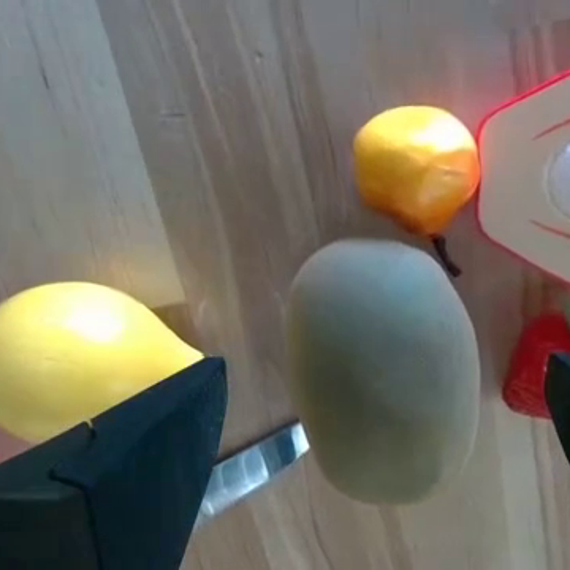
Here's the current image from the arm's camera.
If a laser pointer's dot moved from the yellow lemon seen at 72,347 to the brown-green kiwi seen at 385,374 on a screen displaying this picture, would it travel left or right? Right
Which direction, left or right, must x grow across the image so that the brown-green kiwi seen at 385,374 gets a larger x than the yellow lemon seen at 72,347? Right
